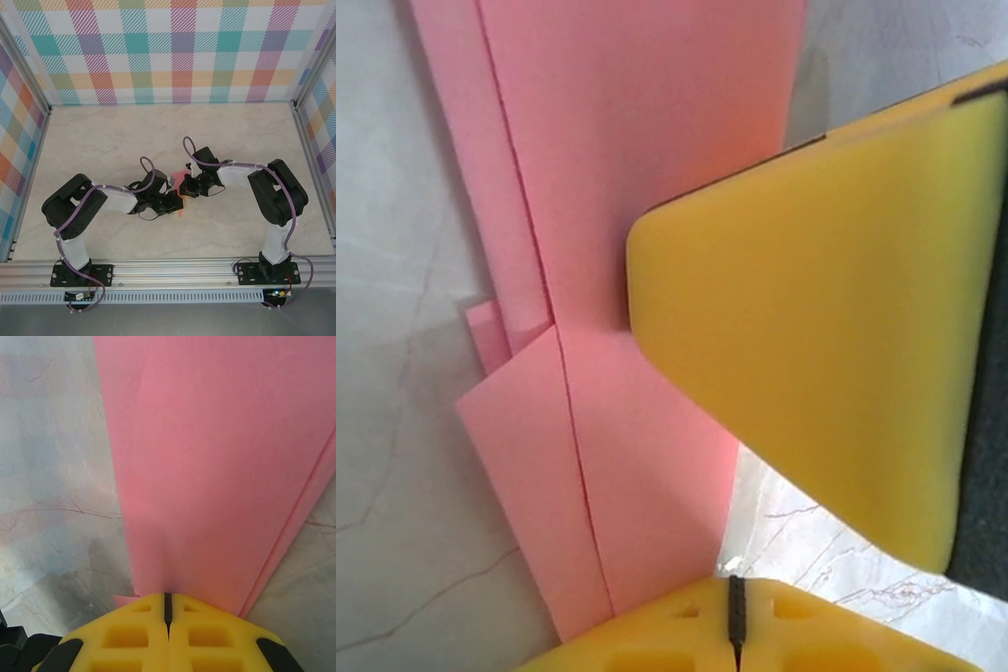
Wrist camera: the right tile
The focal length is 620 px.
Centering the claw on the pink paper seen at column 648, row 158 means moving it 0.010 meters left and 0.065 meters up.
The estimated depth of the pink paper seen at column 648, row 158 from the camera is 0.066 meters.
